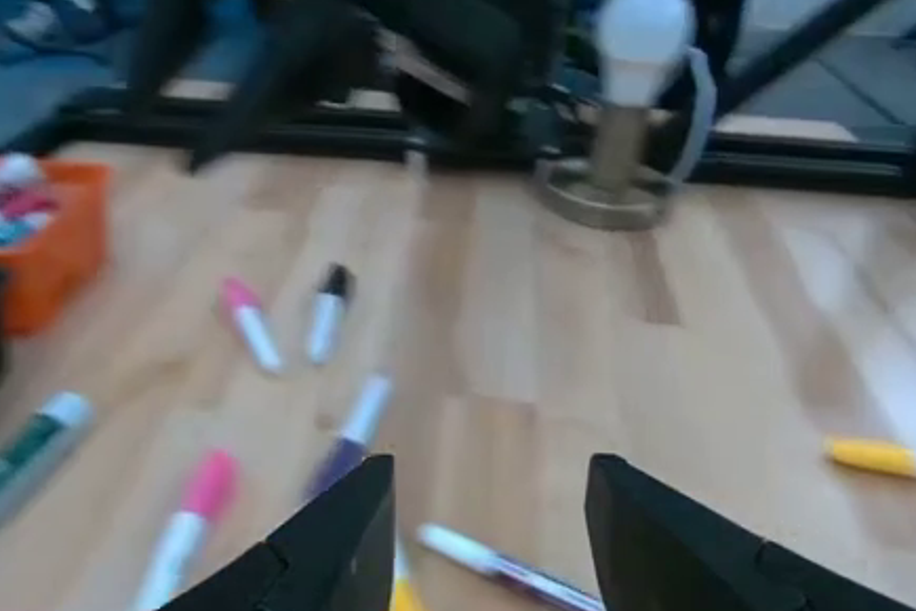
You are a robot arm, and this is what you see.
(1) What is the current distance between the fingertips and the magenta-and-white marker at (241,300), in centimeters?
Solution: approx 30.8 cm
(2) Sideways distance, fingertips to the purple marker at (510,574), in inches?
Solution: It's 0.7 in right.
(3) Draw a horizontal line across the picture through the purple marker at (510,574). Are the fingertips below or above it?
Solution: In the picture, the fingertips are above the purple marker at (510,574).
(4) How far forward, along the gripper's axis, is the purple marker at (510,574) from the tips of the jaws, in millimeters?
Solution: 115 mm more.
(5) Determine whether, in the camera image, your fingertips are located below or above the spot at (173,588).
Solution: The fingertips appear above the spot at (173,588) in the camera image.
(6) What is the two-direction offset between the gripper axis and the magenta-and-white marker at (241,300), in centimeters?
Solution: It's 12.1 cm left and 3.9 cm down in the gripper's frame.
